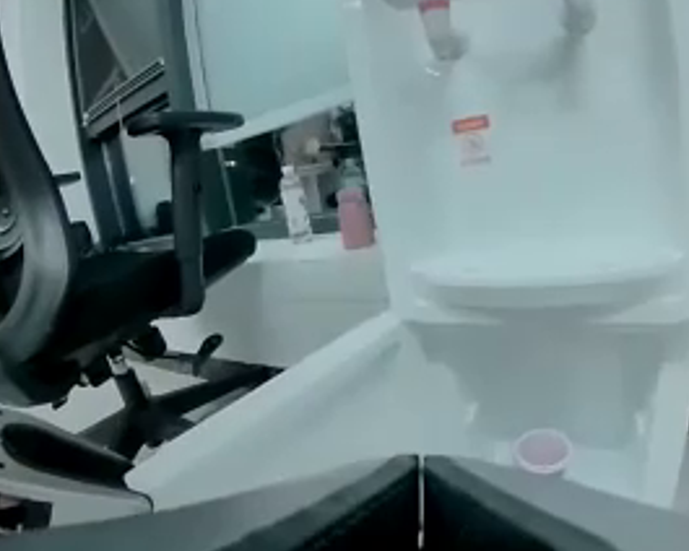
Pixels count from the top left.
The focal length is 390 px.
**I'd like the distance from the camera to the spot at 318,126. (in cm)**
118.3 centimetres

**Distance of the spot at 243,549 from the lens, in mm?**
69 millimetres

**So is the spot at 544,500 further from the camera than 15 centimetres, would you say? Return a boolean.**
false

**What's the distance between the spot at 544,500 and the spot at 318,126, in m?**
1.226 metres

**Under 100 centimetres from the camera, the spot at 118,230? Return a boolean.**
false

